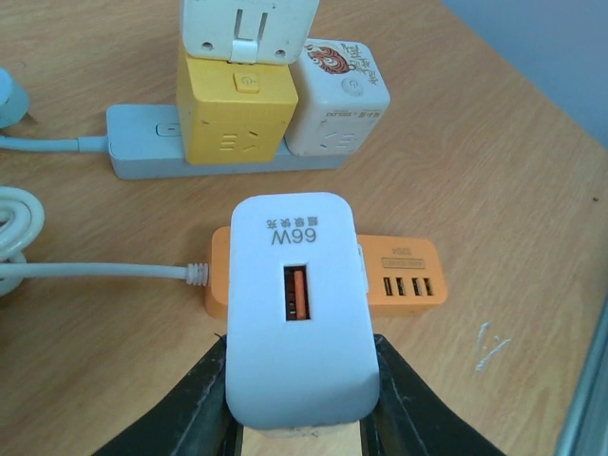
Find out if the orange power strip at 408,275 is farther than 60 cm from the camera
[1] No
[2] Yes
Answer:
[1] No
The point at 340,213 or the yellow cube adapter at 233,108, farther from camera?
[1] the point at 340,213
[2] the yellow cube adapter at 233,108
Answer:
[2] the yellow cube adapter at 233,108
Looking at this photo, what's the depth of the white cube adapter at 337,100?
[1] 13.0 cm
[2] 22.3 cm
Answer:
[2] 22.3 cm
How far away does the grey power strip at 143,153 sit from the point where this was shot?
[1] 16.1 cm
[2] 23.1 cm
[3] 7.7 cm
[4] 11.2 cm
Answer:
[2] 23.1 cm
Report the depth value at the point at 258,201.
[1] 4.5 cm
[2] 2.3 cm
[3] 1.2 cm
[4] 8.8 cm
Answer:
[4] 8.8 cm
